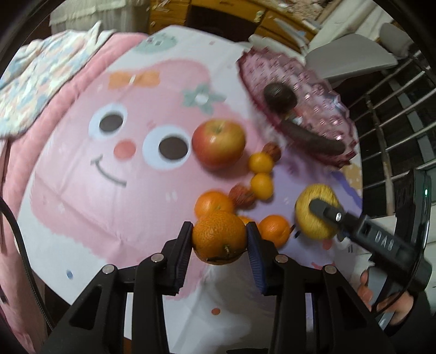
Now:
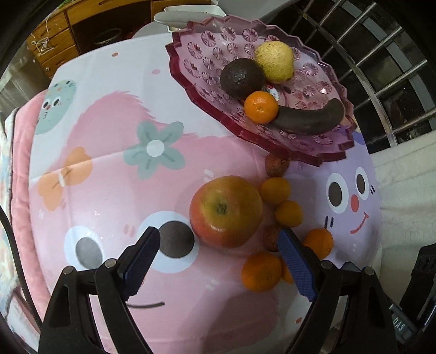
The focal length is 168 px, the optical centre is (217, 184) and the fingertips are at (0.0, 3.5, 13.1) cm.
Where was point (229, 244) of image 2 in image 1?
[208, 163]
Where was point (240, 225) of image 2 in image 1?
[224, 143]
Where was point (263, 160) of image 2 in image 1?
[263, 145]
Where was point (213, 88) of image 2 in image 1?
[258, 90]
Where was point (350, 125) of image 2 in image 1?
[344, 160]
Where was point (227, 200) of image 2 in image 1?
[224, 126]
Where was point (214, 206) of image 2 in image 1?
[216, 126]
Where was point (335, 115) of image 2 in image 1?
[333, 144]
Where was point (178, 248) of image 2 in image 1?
[171, 153]
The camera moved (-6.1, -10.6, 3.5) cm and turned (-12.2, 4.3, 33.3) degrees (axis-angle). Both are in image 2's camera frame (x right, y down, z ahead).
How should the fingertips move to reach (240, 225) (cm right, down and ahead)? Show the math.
Same point in image 1: (224, 143)
Lens distortion: small
Without the rotation = (224, 143) rotated by (12.2, -4.3, -33.3) degrees = (176, 111)
Disparity in y = 111 − 225 = -114 px
Pixels from centre = 111 − 184 = -73 px
Depth = (focal length × move down − pixels from centre × move ahead) / disparity = (168 × (-10.6) − (-73) × 3.5) / (-114) = (-1780.8 − (-255.5)) / (-114) = -1525.3 / (-114) = 13.4 cm
Right of the camera = (x − centre x) × depth / focal length = (240 − 217) × 13.4 / 168 = 1.8 cm
Down from the camera = (y − centre y) × depth / focal length = (225 − 184) × 13.4 / 168 = 3.3 cm
From the fingertips = (right, down, depth) − fingertips = (1.8, 3.3, 13.4) − (0.0, 3.5, 13.1) = (1.8, -0.2, 0.3) cm
Between the fingers? yes
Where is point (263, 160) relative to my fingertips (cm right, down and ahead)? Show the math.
Same point in image 1: (263, 145)
Lens distortion: small
Without the rotation = (263, 145) rotated by (12.2, -4.3, -33.3) degrees = (212, 90)
Disparity in y = 90 − 160 = -70 px
Pixels from centre = 90 − 184 = -94 px
Depth = (focal length × move down − pixels from centre × move ahead) / disparity = (168 × (-10.6) − (-94) × 3.5) / (-70) = (-1780.8 − (-329)) / (-70) = -1451.8 / (-70) = 20.7 cm
Right of the camera ≈ 5.9 cm
Down from the camera ≈ -3.1 cm
From the fingertips = (right, down, depth) − fingertips = (5.9, -3.1, 20.7) − (0.0, 3.5, 13.1) = (5.9, -6.6, 7.6) cm
Between the fingers? no
